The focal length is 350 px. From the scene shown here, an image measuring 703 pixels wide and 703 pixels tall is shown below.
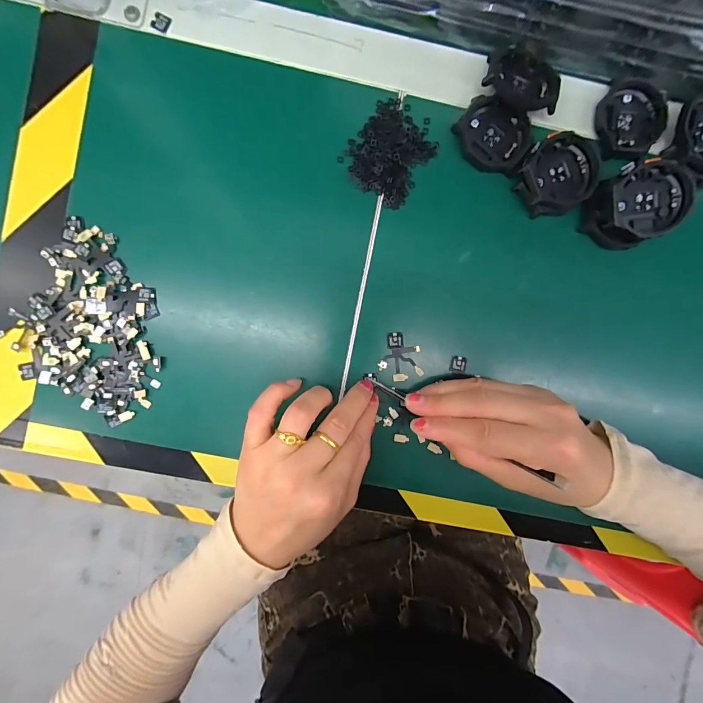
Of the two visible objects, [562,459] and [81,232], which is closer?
[562,459]

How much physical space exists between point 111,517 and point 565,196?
1280 millimetres

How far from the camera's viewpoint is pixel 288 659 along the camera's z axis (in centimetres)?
34.1

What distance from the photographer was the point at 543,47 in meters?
0.254

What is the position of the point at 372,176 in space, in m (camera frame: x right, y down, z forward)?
(0.015, -0.123, 0.244)

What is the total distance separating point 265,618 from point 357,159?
50.1 centimetres

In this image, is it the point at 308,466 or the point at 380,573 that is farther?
the point at 380,573

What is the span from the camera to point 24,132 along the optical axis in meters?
0.239

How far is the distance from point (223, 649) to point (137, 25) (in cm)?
137.4

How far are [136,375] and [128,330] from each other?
31 millimetres

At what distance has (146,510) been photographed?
1.038 m

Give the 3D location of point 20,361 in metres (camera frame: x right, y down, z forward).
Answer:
(-0.227, 0.007, 0.239)

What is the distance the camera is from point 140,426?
39.6 centimetres

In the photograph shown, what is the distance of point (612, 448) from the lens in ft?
0.740

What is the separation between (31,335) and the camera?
23.7cm

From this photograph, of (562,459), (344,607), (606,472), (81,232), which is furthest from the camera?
(344,607)

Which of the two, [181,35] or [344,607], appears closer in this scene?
[181,35]

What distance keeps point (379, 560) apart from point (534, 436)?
275mm

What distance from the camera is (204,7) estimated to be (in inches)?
9.52

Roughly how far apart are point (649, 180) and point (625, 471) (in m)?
0.195

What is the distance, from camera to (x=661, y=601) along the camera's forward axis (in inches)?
29.48

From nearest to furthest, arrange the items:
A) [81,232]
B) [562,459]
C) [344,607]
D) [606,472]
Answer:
[562,459] < [606,472] < [81,232] < [344,607]

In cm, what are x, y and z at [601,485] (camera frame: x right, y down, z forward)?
(15.3, 8.2, 21.3)
